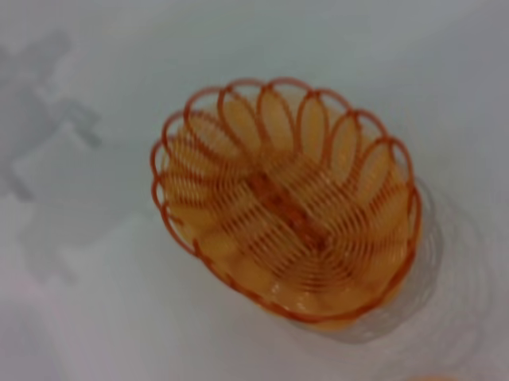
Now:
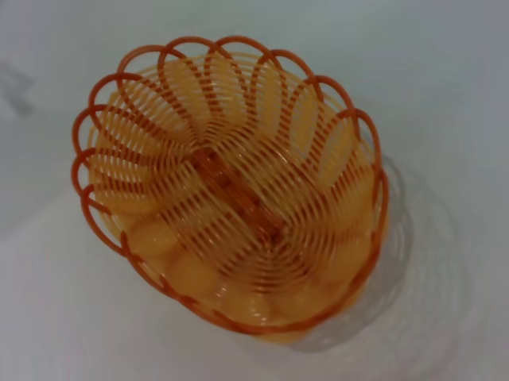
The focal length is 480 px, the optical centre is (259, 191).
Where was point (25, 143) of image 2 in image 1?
[100, 166]
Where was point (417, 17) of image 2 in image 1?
[442, 56]
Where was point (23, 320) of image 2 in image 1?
[104, 315]
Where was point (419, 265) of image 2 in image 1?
[449, 270]
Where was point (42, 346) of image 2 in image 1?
[121, 337]
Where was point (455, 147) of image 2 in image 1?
[479, 168]
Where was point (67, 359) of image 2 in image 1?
[143, 348]
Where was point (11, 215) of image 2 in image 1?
[91, 227]
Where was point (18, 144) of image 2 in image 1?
[95, 168]
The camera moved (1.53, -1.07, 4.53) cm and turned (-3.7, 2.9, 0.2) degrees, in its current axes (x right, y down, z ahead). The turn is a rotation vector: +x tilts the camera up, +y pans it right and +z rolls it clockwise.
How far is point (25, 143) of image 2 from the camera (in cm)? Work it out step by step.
In image 1: (100, 166)
Lens distortion: small
Without the rotation = (100, 166) rotated by (3.7, -2.9, -0.2) degrees = (71, 135)
Parallax in x = 71 - 25 = 46 px
Pixels from centre = 71 - 259 = -188 px
Depth = (focal length × move right - pixels from centre × move ahead) / parallax = (480 × 1.53 - (-188) × 4.53) / 46 = (734.4 - (-851.64)) / 46 = 1586.04 / 46 = 34.5 cm
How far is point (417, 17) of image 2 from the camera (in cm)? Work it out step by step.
In image 1: (442, 56)
Lens distortion: small
Without the rotation = (442, 56) rotated by (3.7, -2.9, -0.2) degrees = (418, 24)
Parallax in y = 24 - 17 = 7 px, too small to triangulate
Depth ≈ 34.3 cm
